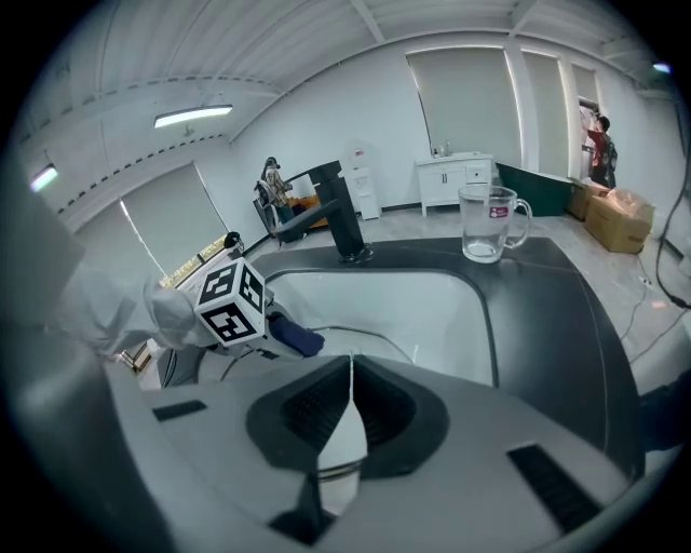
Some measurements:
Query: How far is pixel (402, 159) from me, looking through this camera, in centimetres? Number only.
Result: 216.0
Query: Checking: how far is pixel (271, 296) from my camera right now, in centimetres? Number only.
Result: 23.8
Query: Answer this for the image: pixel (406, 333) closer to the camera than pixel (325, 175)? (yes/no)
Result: No
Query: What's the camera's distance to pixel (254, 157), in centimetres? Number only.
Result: 284.3
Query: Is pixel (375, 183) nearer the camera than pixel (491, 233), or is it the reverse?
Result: pixel (491, 233)
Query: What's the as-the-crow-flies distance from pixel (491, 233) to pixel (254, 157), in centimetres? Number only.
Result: 443.4
